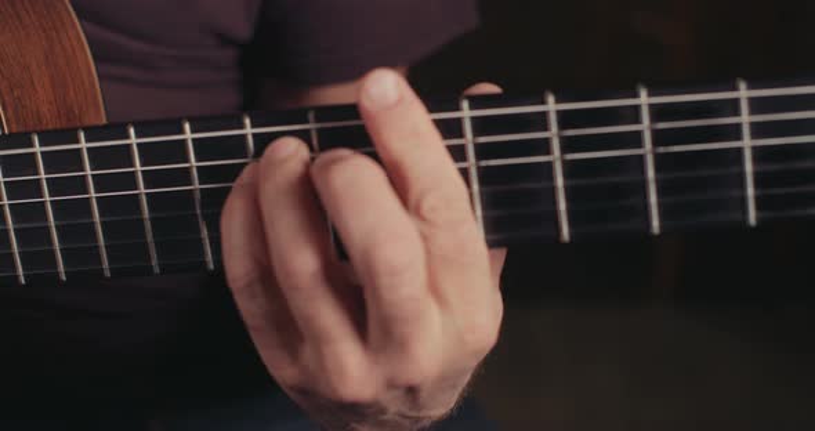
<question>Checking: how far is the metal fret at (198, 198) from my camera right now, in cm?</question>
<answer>49.3 centimeters</answer>
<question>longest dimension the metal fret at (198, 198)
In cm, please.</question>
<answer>5.5 centimeters</answer>
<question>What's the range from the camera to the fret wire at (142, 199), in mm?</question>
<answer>497 millimeters</answer>
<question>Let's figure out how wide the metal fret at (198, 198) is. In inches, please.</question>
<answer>0.1 inches</answer>
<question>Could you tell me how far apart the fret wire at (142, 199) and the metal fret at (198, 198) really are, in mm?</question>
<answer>22 millimeters</answer>
